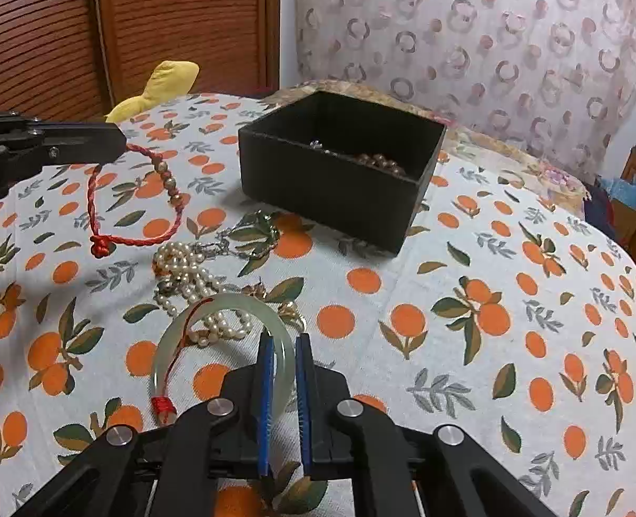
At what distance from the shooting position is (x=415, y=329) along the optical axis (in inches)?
6.83

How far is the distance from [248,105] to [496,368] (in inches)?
16.50

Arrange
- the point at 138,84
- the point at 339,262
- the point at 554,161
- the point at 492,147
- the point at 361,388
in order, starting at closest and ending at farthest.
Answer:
1. the point at 361,388
2. the point at 339,262
3. the point at 138,84
4. the point at 492,147
5. the point at 554,161

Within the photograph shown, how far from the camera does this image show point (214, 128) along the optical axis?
1.130 ft

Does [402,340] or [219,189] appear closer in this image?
[402,340]

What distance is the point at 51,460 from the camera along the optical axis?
0.303ft

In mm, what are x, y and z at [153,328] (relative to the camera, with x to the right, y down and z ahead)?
(-89, 38, 158)

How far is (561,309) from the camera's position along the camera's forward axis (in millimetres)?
191

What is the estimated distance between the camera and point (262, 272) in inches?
7.64

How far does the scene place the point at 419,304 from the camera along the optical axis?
0.612ft

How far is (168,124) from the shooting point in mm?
358

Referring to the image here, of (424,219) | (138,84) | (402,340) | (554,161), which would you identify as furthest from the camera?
(554,161)

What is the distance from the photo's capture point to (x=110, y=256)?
191mm

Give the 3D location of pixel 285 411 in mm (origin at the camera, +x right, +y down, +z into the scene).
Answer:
(-14, 70, 136)

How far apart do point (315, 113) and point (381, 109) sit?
0.065 metres

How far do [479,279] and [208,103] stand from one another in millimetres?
417

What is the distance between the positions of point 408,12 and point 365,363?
2.131m

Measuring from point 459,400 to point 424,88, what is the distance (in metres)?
2.105

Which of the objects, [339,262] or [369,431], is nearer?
[369,431]

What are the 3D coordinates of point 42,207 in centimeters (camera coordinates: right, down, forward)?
(-26.2, -5.1, 22.6)

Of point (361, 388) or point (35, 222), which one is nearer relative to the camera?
point (361, 388)

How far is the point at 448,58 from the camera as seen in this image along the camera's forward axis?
159.0 cm

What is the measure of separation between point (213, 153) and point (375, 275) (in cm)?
20.6
